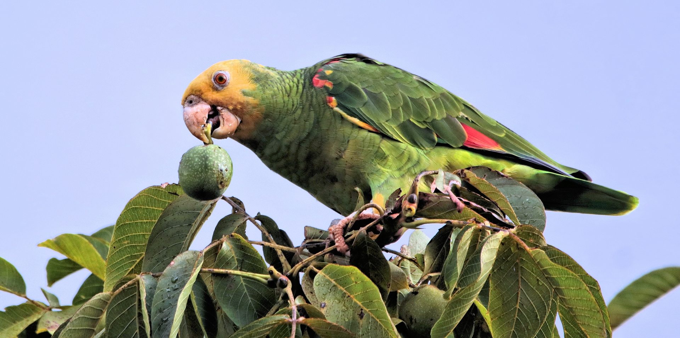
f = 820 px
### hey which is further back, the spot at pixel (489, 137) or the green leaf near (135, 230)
Looks like the spot at pixel (489, 137).

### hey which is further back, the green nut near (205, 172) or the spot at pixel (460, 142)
Looks like the spot at pixel (460, 142).

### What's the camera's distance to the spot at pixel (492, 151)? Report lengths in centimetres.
I'd estimate 74.9 centimetres.

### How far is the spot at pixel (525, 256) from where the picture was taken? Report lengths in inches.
17.4 inches, roughly.

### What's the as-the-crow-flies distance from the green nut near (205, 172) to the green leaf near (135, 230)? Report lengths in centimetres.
They're about 8.5 centimetres apart.

